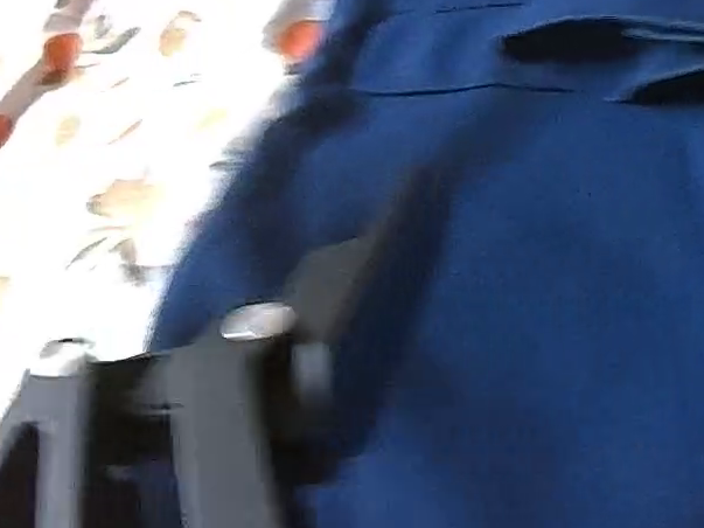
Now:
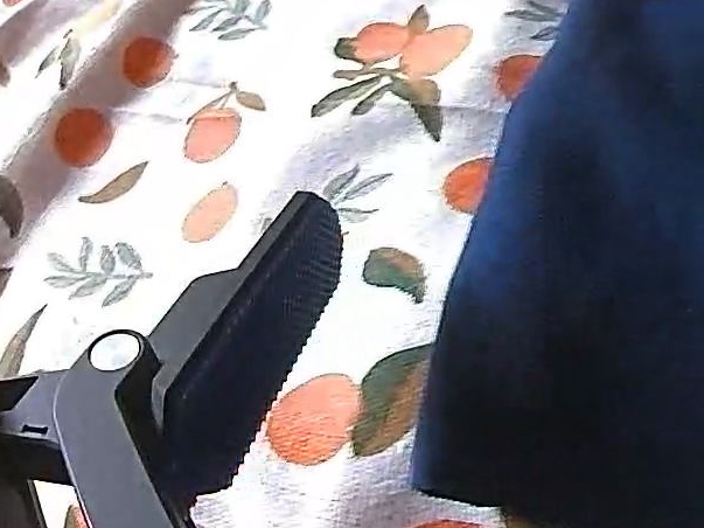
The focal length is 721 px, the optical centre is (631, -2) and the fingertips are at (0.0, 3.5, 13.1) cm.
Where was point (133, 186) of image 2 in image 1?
out of view
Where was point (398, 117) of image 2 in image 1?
[116, 276]
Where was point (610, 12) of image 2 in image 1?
[275, 163]
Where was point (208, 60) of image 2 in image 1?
out of view
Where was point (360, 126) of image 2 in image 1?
[93, 286]
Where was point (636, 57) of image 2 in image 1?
[282, 214]
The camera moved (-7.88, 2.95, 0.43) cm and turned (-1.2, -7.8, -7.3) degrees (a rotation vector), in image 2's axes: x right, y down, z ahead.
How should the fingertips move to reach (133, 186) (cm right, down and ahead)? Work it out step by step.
Match in image 1: out of view, so can't triangulate
Depth ≈ 16.5 cm
Right of the camera ≈ -14.3 cm
Down from the camera ≈ 5.4 cm
From the fingertips = (right, down, depth) − fingertips = (-14.3, 5.4, 16.5) − (0.0, 3.5, 13.1) = (-14.3, 1.9, 3.4) cm
Between the fingers? no
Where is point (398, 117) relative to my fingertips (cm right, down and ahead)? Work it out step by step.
Match in image 1: (116, 276)
Lens distortion: too large to triangulate
Depth ≈ 18.1 cm
Right of the camera ≈ -6.1 cm
Down from the camera ≈ 3.1 cm
From the fingertips = (right, down, depth) − fingertips = (-6.1, 3.1, 18.1) − (0.0, 3.5, 13.1) = (-6.1, -0.4, 5.0) cm
Between the fingers? no
